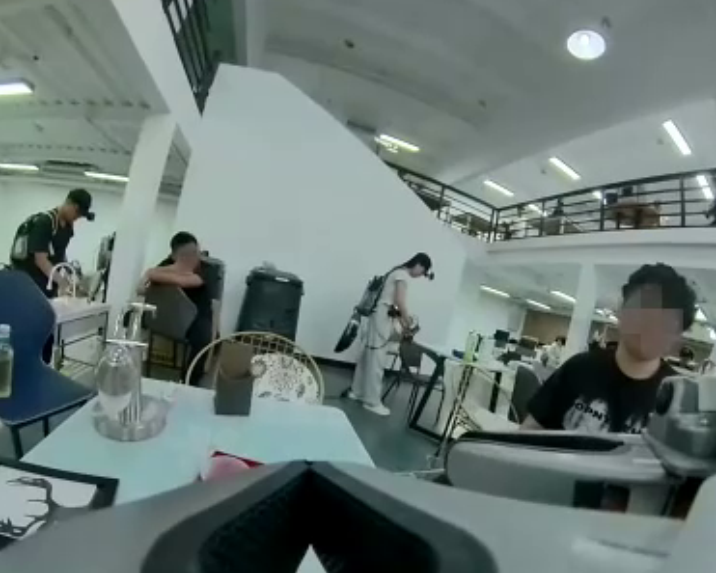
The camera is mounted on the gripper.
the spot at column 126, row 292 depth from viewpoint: 198 centimetres
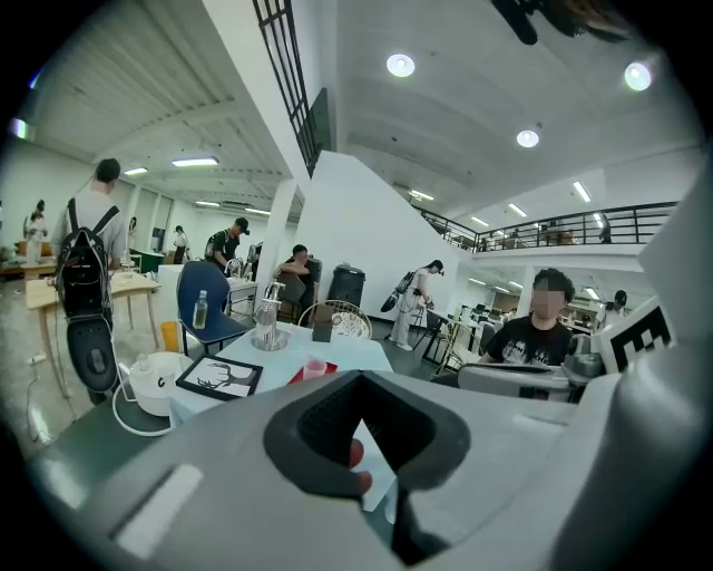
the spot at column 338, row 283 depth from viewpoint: 280 centimetres
